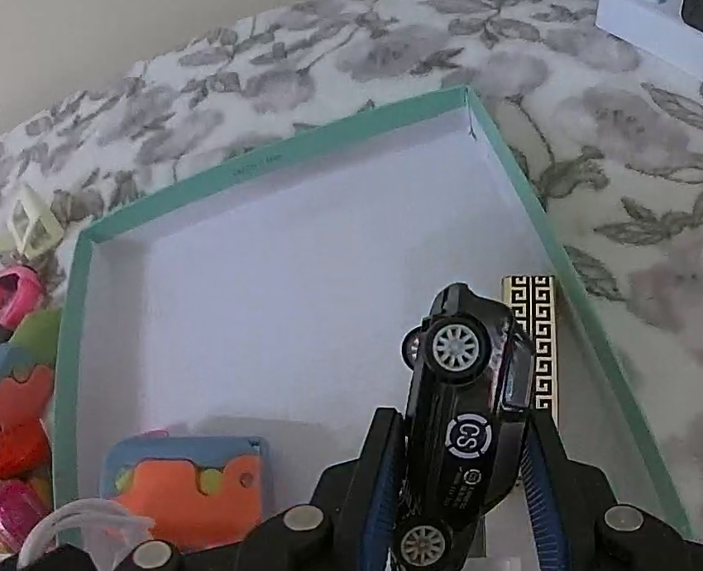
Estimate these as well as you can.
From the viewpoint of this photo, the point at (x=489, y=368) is ten centimetres away.
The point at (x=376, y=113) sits twenty-four centimetres from the camera.
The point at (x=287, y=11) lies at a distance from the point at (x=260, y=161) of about twenty-two centimetres.
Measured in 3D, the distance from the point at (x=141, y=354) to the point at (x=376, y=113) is seventeen centimetres.
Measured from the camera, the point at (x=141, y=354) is twenty-four centimetres away.
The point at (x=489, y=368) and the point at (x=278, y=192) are nineteen centimetres apart.
